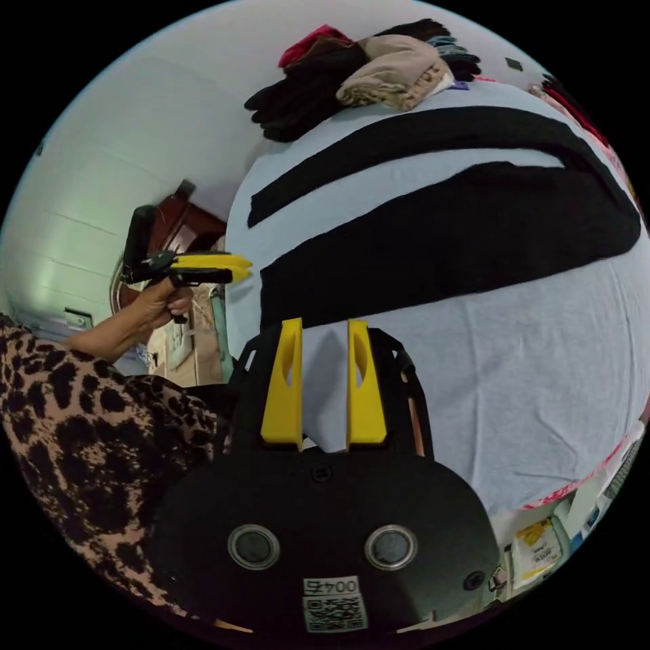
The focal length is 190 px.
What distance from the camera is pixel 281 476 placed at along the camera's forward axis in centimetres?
4.4

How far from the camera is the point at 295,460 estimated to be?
0.158ft

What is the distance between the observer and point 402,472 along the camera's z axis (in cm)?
4.4

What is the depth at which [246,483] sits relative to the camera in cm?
4.1

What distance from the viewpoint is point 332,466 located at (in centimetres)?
4.7

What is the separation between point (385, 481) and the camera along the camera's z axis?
4.2cm

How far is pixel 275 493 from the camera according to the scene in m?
0.039

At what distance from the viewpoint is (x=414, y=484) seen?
0.040 meters

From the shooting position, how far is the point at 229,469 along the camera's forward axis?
44 millimetres
